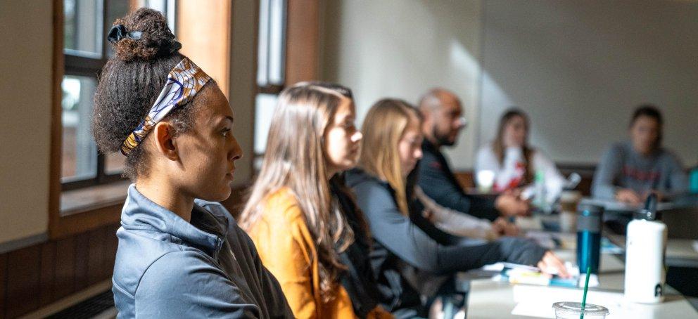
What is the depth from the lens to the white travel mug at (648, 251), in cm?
184.8
